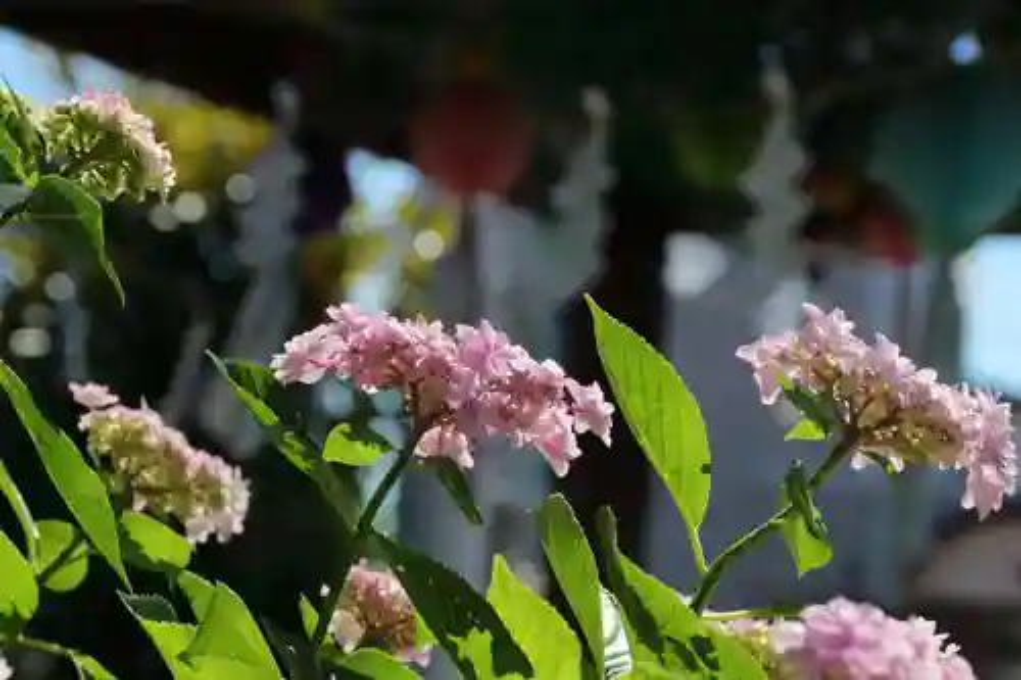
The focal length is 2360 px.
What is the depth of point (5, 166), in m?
0.95
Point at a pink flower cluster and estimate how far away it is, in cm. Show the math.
Pixel: (452, 382)
Edge pixels: (288, 342), (607, 427)
Size in pixels = √((607 - 288)² + (427 - 342)²) = 330 px
Actual size ≈ 13.0 cm
Distance = focal length × actual size / size in pixels = 2360 × 13.0 / 330 = 93.0 cm
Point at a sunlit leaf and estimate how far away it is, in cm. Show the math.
Pixel: (658, 413)
Edge pixels: (589, 297), (705, 511)
Size in pixels = √((705 - 589)² + (511 - 297)²) = 243 px
Actual size ≈ 9.8 cm
Distance = focal length × actual size / size in pixels = 2360 × 9.8 / 243 = 95.2 cm
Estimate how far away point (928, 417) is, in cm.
92.2
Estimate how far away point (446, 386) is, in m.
0.92
